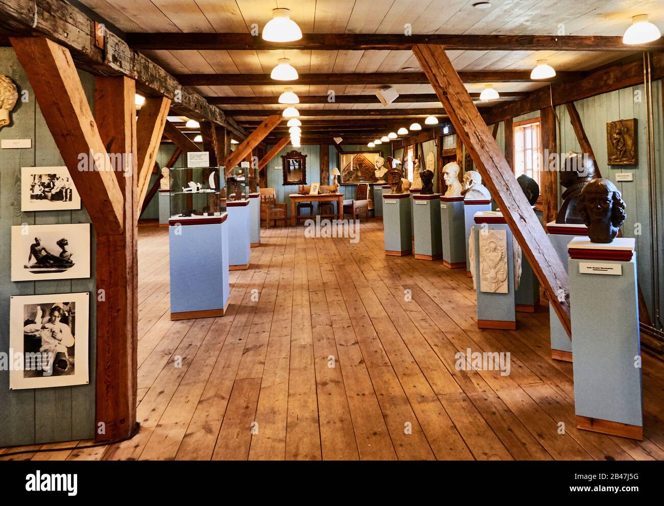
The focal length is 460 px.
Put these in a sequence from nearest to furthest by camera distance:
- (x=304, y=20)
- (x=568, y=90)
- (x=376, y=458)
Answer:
(x=376, y=458)
(x=304, y=20)
(x=568, y=90)

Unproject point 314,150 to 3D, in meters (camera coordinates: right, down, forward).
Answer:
(-0.66, -3.96, 17.91)

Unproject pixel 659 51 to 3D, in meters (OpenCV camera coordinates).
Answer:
(3.19, -1.96, 4.50)

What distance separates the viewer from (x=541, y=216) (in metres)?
7.62

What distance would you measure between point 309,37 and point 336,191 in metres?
11.9

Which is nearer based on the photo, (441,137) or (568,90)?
(568,90)

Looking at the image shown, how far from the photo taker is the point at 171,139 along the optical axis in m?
7.81

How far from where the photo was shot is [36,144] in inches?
109

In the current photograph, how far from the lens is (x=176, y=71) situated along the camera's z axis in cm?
525

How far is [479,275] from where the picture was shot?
186 inches

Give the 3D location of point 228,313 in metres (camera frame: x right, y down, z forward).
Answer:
(-1.24, 0.73, 5.54)

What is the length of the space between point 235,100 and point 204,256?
3169 millimetres

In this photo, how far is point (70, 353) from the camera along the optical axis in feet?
9.46

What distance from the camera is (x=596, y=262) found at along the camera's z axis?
279 centimetres

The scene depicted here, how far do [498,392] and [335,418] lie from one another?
122cm

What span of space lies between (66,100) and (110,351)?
59.1 inches

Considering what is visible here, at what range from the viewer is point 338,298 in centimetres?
608

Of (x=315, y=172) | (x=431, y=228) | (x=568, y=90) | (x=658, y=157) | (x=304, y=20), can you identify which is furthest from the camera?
(x=315, y=172)

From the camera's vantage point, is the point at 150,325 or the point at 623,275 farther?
the point at 150,325

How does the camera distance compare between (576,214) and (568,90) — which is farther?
(568,90)

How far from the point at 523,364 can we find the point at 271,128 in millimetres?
6720

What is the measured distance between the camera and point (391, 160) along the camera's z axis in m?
10.8

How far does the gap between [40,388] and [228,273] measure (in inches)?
120
